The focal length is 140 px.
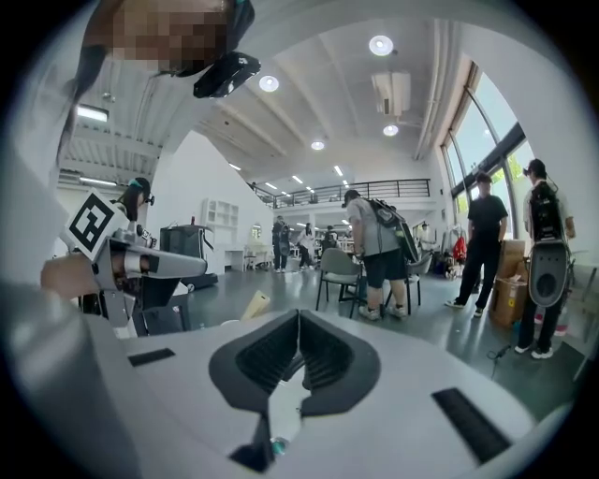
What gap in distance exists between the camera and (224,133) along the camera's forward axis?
518.8 cm

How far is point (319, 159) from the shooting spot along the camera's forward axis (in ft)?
22.20

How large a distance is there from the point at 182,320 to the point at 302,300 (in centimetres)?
158.0

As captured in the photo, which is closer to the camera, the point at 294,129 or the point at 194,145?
the point at 194,145

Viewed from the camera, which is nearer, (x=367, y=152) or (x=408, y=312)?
(x=408, y=312)

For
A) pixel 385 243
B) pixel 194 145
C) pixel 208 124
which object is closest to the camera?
pixel 385 243

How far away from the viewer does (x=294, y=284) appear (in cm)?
282.9

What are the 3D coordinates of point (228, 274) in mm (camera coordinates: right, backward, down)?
(-1783, -3168, 813)

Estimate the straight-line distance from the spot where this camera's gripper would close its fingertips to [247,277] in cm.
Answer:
338.9

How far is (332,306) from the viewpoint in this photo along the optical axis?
1796 millimetres

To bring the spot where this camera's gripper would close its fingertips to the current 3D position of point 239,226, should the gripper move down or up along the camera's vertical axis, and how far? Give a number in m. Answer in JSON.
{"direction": "up", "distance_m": 0.482}

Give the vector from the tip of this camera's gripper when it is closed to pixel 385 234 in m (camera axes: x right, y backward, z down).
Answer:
(0.857, -1.213, -0.124)

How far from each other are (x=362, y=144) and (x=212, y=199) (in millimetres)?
6789

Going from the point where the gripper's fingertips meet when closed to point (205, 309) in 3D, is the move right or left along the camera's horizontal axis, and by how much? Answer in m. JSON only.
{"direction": "left", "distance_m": 1.164}

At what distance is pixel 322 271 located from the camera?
1698 mm

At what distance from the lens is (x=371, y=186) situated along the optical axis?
18.760 feet

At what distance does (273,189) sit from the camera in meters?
9.21

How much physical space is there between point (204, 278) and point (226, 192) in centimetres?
256.3

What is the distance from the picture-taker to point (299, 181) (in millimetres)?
8514

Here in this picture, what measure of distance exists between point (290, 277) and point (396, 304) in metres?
2.47

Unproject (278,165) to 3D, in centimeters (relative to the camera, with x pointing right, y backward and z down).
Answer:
(-136.7, -754.6, -443.3)

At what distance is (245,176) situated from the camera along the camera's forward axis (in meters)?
8.36

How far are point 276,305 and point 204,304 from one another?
960 mm

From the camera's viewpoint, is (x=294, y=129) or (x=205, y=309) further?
(x=294, y=129)

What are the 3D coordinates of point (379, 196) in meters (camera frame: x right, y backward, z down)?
(3.361, -5.521, -1.929)

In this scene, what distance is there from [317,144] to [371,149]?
107.96 inches

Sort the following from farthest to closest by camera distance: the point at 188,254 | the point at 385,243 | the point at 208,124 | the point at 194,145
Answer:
1. the point at 208,124
2. the point at 194,145
3. the point at 188,254
4. the point at 385,243
